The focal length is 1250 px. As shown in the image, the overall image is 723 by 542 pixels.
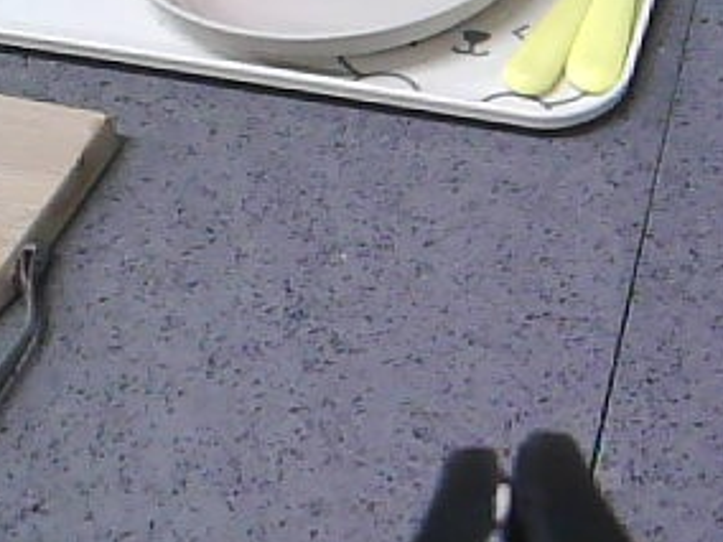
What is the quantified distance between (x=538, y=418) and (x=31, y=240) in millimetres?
195

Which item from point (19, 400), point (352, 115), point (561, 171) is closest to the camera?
point (19, 400)

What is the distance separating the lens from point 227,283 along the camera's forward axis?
45.7cm

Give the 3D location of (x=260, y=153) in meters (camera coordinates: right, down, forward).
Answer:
(-0.039, -0.046, 0.498)

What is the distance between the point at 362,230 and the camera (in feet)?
1.526

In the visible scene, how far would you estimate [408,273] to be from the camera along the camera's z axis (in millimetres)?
449

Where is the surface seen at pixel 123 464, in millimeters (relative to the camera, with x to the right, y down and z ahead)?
(-74, 61, 415)

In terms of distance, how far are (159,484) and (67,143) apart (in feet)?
0.491

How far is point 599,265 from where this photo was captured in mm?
439

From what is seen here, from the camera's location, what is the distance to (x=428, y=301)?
1.442ft

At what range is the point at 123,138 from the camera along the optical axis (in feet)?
1.685

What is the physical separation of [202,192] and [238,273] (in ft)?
0.149

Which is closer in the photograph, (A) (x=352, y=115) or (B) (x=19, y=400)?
(B) (x=19, y=400)

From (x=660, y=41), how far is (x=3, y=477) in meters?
0.301

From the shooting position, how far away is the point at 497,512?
0.098 meters

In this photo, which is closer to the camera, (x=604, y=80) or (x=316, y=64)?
(x=604, y=80)

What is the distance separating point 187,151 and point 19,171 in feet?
0.203

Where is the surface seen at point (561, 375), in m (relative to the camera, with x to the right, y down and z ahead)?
(0.066, 0.035, 0.412)

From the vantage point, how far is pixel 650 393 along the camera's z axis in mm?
403

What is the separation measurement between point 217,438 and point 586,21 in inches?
9.00

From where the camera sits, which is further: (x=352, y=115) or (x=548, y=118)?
(x=352, y=115)

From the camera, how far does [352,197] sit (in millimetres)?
477

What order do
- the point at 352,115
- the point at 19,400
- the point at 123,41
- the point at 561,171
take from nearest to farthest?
the point at 19,400 → the point at 561,171 → the point at 352,115 → the point at 123,41
